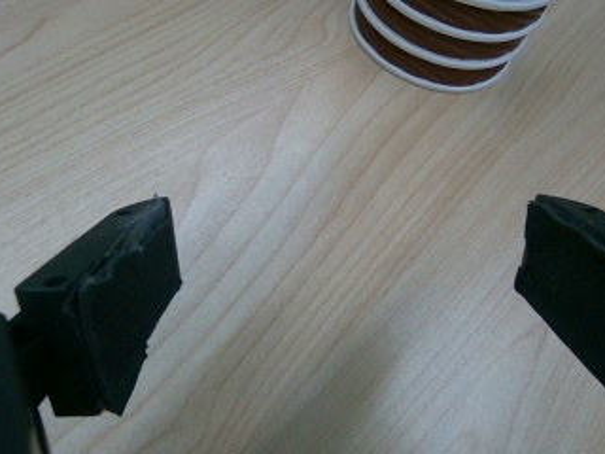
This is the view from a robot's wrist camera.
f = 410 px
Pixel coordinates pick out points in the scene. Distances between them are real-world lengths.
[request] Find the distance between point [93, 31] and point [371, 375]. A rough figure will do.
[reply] roughly 0.18 meters
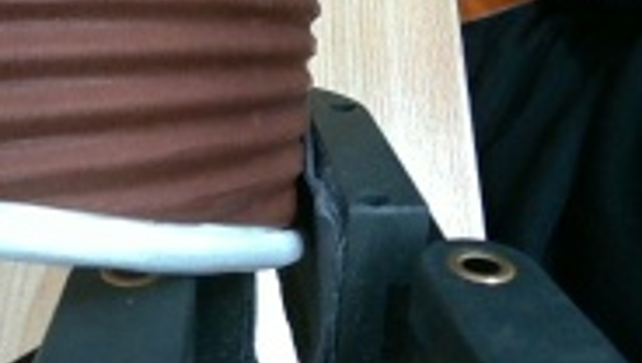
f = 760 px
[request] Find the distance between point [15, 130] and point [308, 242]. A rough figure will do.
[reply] roughly 0.04 meters
